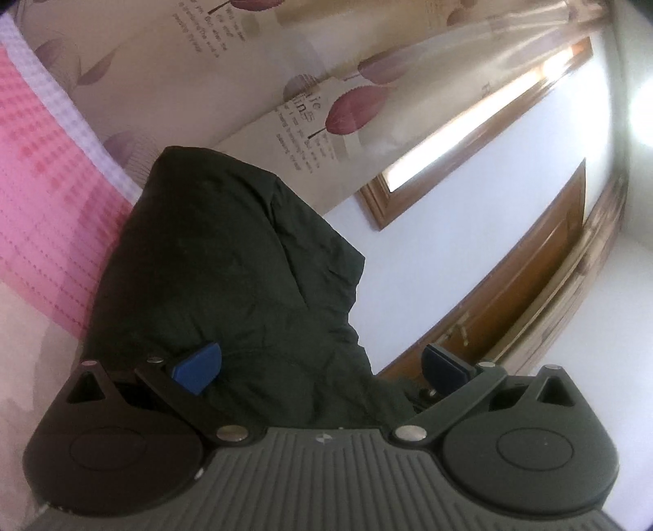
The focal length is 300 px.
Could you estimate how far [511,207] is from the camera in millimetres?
928

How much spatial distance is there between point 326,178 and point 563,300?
1503 millimetres

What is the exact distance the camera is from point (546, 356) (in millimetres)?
1390

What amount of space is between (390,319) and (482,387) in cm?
82.9

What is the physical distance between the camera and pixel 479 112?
2.171 feet

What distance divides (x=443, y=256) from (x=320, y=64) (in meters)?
0.641

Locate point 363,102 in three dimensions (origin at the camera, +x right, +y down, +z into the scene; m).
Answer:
(0.068, -0.305, 0.480)

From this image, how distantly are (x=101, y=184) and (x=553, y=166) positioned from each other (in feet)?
4.793

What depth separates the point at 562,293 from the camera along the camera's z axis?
127.5 centimetres

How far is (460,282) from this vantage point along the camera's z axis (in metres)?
0.972

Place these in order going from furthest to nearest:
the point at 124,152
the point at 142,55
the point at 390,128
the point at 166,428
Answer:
the point at 390,128
the point at 124,152
the point at 142,55
the point at 166,428

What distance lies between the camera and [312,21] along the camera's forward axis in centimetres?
38.2

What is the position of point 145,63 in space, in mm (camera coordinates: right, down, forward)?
(-286, -330, 328)

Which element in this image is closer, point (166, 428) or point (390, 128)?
point (166, 428)

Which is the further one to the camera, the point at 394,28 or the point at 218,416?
the point at 394,28

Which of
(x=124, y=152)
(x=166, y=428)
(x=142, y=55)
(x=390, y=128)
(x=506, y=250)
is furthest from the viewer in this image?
(x=506, y=250)

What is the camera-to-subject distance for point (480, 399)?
72 mm

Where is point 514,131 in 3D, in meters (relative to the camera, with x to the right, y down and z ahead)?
(0.615, -0.461, 0.768)

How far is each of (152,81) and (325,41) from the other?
297 mm

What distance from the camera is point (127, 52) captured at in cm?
30.4

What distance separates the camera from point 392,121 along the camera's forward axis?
0.534 metres

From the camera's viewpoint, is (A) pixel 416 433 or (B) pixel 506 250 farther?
(B) pixel 506 250

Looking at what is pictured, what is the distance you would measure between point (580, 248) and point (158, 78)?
198.2cm
